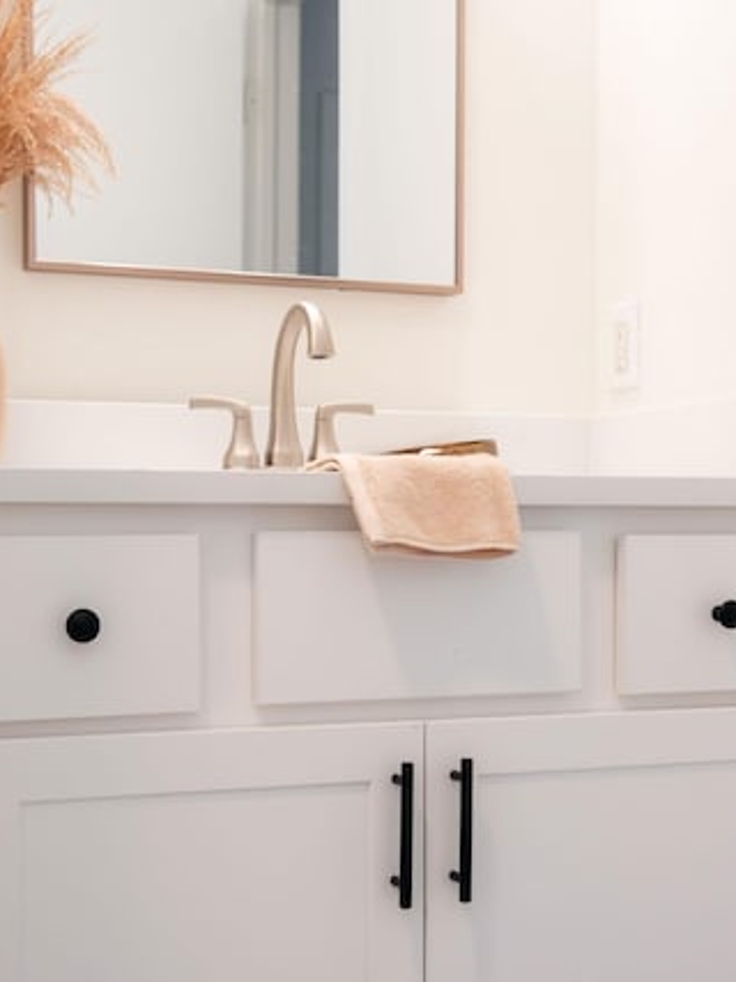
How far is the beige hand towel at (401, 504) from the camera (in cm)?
113.4
